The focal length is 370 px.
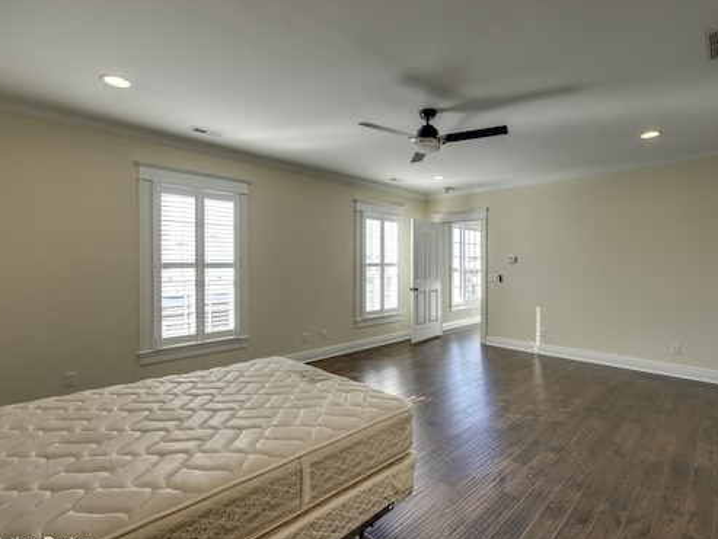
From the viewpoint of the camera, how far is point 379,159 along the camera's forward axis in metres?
4.71

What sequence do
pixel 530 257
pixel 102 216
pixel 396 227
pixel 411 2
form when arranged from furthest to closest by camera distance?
pixel 396 227, pixel 530 257, pixel 102 216, pixel 411 2

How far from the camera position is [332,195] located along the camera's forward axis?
18.4ft

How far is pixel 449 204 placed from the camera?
6.78 m

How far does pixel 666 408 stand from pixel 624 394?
1.39ft

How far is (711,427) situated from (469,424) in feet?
6.79

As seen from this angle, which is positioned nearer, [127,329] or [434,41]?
[434,41]

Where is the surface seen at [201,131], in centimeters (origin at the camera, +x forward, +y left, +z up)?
(396, 159, 143)

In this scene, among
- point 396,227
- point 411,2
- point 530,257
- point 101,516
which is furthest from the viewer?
point 396,227

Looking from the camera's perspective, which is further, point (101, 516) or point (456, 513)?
point (456, 513)

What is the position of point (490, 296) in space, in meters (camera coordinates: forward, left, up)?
(6.10, -2.27, -0.45)

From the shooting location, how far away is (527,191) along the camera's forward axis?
5.57 m

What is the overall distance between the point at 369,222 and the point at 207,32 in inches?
160

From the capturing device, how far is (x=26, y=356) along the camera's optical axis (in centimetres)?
348

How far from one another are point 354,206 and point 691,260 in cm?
452

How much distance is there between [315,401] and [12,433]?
4.28 feet

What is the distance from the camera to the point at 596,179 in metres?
4.80

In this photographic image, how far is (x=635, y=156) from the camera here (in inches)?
165

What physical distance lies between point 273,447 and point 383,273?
4881 mm

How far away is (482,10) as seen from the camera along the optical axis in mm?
1860

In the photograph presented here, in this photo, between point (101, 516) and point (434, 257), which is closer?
point (101, 516)

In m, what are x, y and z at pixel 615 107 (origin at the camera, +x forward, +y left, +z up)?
(2.87, -2.18, 1.38)

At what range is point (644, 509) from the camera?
1994 millimetres
